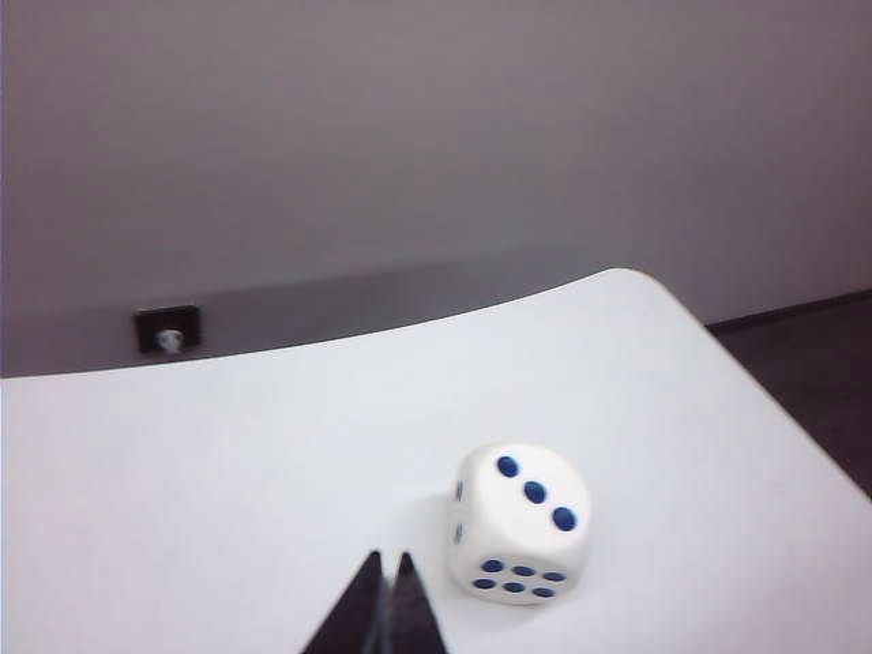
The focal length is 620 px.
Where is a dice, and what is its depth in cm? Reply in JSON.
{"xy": [519, 517], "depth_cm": 38.8}
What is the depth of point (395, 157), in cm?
88.4
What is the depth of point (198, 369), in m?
0.510
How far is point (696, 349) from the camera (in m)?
0.687
